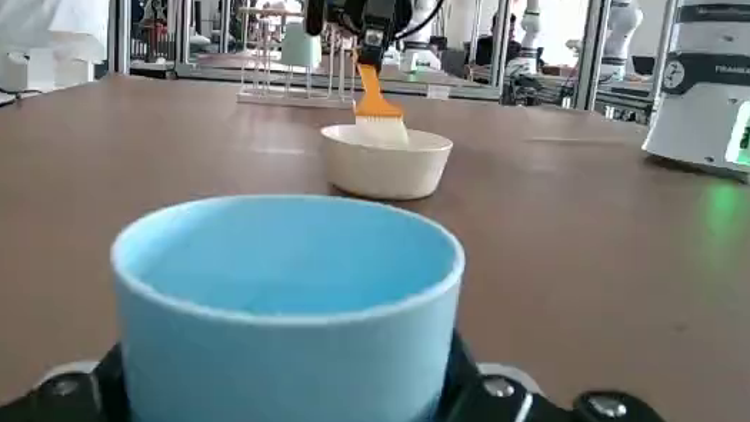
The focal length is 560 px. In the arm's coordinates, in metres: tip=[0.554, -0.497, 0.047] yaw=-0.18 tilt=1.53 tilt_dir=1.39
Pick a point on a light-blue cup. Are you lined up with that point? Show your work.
Light-blue cup: at (287, 322)
Going straight down, the gripper lands at: (300, 320)
Gap right in the picture ~ 0.001 m
Gap up in the picture ~ -0.068 m
Picture right, in the arm's axes = (cos(yaw), sin(yaw)) = (cos(-0.18), sin(-0.18)) = (0.984, -0.179)
Picture up, in the arm's axes = (-sin(yaw), cos(yaw)) = (0.179, 0.984)
Move = gap right * picture right + gap up * picture up = 0.001 * (0.984, -0.179) + (-0.068) * (0.179, 0.984) = (-0.011, -0.067) m
Goal = tip + move = (0.554, -0.497) + (-0.011, -0.067) = (0.543, -0.564) m
Distance to move = sqrt((-0.011)**2 + (-0.067)**2) = 0.068 m
Lined up (within 0.02 m)? 0.068 >= 0.02, so no
